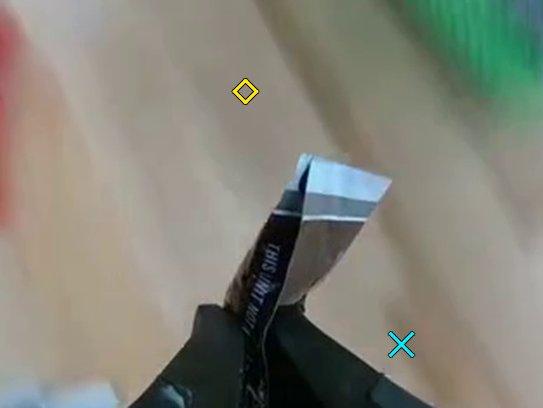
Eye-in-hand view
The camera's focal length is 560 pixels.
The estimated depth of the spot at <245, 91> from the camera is 23 centimetres.
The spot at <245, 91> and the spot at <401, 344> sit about 11 centimetres from each other.
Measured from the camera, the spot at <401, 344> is 21 centimetres away.
